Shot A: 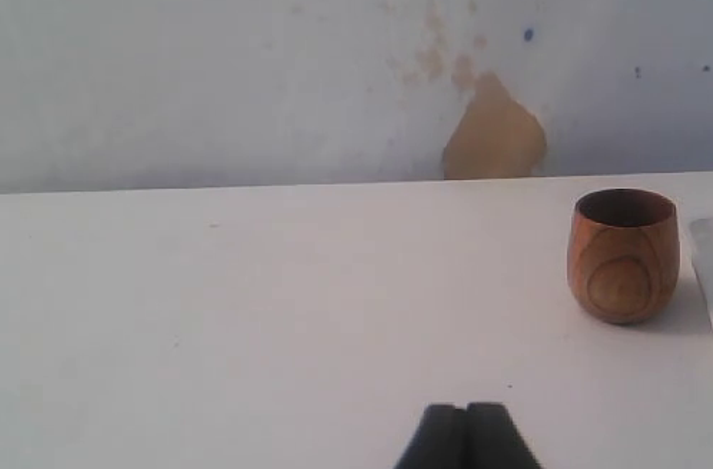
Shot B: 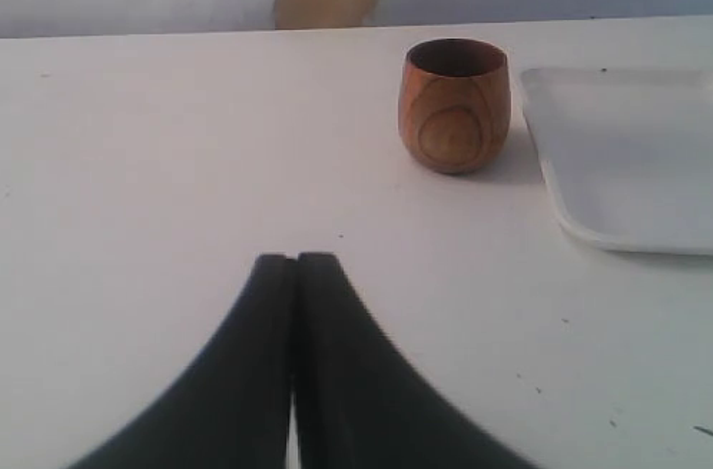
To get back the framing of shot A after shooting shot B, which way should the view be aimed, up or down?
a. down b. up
b
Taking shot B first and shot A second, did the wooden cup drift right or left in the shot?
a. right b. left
a
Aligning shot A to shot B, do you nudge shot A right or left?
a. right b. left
b
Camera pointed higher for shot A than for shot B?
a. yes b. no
a
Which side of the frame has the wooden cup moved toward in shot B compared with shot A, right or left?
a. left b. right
a
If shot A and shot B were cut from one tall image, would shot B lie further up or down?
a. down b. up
a
